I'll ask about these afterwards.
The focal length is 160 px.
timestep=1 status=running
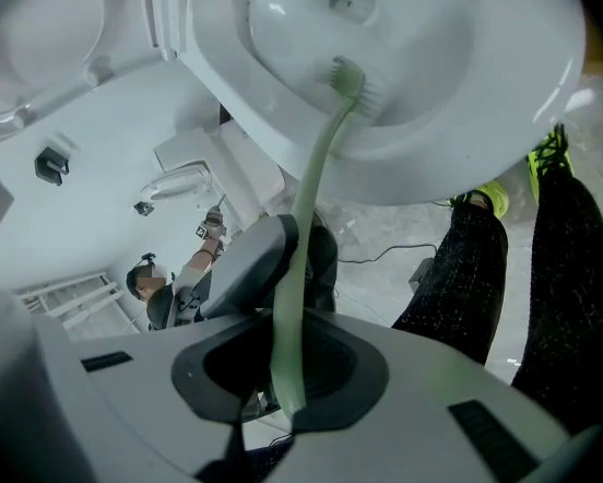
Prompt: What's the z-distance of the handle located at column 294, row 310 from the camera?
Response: Looks like 9.4 centimetres.

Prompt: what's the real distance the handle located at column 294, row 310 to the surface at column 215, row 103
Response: Around 132.3 centimetres, point to point.

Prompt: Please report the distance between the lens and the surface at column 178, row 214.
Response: Somewhere near 226.5 centimetres.

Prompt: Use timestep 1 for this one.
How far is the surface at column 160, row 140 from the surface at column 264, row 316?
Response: Close to 133.6 centimetres.

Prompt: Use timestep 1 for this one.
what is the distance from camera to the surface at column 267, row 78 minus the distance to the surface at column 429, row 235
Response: My estimate is -38.6 centimetres.

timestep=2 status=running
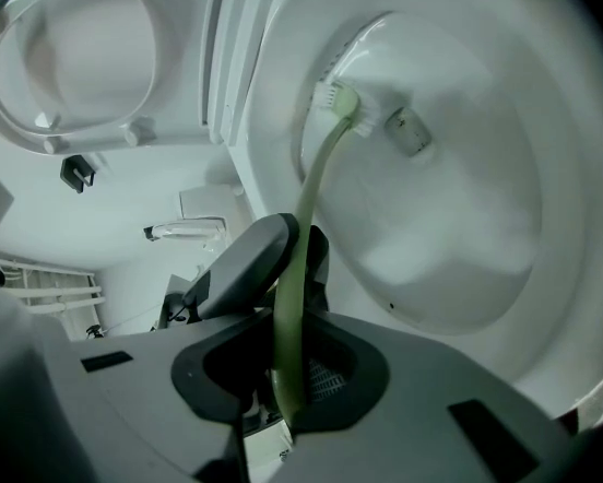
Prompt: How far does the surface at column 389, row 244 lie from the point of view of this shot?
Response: It's 26.3 centimetres away.

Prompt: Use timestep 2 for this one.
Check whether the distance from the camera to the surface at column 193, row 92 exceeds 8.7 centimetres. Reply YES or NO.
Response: YES

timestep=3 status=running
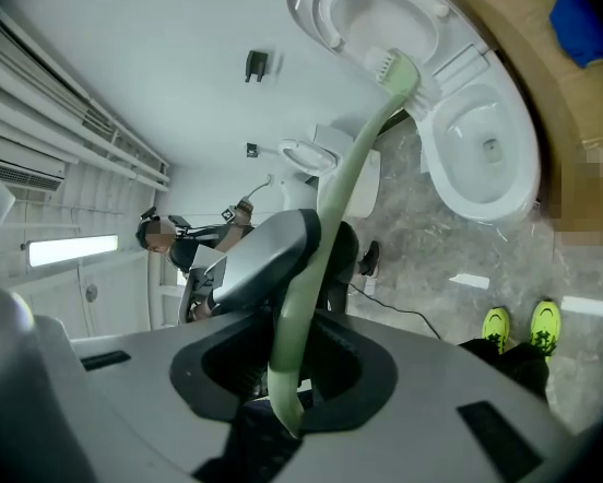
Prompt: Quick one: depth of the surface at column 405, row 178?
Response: Its depth is about 104.1 centimetres.

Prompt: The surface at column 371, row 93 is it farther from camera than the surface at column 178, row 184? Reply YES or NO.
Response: NO

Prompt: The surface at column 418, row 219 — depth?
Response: The depth is 94.5 centimetres.

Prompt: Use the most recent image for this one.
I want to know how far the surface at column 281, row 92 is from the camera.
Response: That's 91.2 centimetres.

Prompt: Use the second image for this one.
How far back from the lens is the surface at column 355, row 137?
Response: About 28.3 centimetres from the camera.

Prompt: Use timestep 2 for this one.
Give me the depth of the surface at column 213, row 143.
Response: 28.6 centimetres.

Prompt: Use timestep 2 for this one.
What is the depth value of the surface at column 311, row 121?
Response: Somewhere near 25.9 centimetres.

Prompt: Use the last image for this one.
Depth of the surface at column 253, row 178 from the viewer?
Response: Maybe 283.1 centimetres.

